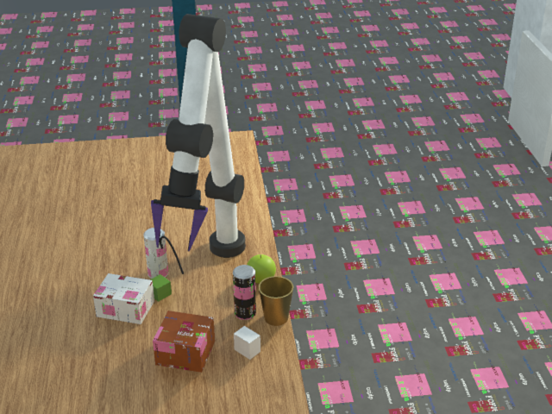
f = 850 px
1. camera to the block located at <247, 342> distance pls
approximately 6.3 ft
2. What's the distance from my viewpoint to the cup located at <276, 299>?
approximately 6.5 ft
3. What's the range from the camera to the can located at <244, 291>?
approximately 6.5 ft
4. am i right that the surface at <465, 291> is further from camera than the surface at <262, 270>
yep
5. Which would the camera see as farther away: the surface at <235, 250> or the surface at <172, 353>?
the surface at <235, 250>
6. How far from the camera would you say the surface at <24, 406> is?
approximately 6.0 ft
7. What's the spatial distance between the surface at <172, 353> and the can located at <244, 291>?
approximately 0.8 ft
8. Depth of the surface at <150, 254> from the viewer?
approximately 7.0 ft
